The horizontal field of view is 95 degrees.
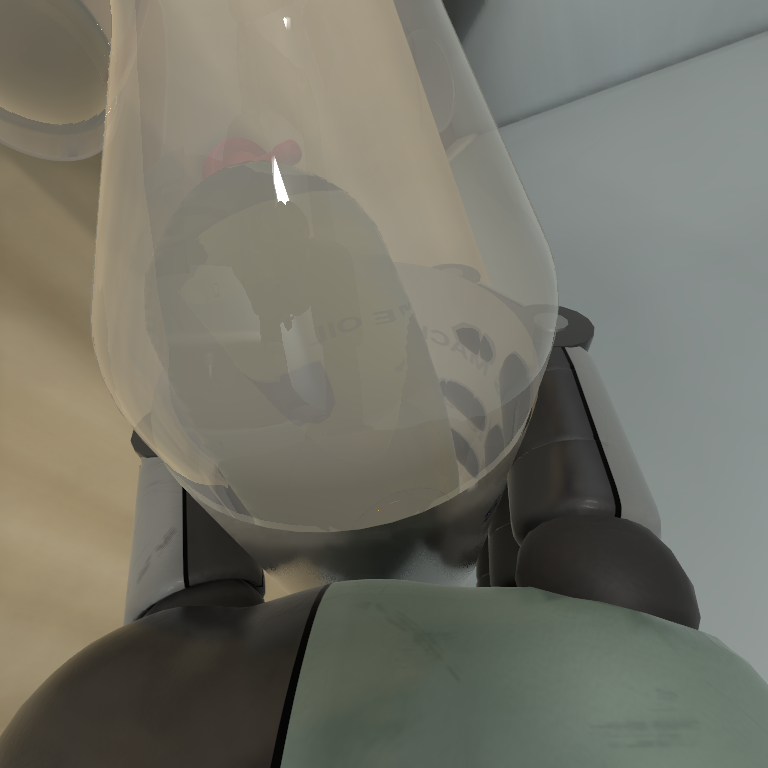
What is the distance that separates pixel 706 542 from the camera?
0.285m

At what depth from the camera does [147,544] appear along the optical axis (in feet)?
0.214

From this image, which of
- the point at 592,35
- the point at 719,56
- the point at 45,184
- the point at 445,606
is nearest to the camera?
the point at 445,606

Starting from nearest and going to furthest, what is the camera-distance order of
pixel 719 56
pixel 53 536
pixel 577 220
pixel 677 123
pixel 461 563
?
1. pixel 461 563
2. pixel 53 536
3. pixel 577 220
4. pixel 677 123
5. pixel 719 56

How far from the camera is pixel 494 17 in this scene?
111.9 centimetres

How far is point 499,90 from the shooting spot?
1.260 meters

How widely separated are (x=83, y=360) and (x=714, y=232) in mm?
722

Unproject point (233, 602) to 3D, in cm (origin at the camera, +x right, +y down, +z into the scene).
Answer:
(-2.5, 3.7, 5.9)

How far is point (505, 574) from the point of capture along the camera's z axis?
63 mm

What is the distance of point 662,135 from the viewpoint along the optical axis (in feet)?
2.436

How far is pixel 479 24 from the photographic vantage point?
1.155 m

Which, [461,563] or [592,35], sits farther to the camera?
[592,35]

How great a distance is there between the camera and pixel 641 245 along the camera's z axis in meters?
0.551

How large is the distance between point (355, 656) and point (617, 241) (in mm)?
727

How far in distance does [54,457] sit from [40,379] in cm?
3.6

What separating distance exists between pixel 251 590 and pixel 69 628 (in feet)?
0.626

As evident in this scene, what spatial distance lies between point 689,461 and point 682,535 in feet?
0.239

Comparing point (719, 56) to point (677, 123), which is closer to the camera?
point (677, 123)

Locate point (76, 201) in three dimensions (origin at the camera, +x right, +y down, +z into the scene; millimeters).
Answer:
(-127, -75, 145)

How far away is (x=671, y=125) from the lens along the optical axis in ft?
2.468

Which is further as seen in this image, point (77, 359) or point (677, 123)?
point (677, 123)

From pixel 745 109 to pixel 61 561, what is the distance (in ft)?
3.743

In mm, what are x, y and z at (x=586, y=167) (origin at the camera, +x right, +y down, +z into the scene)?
(465, -497, 808)
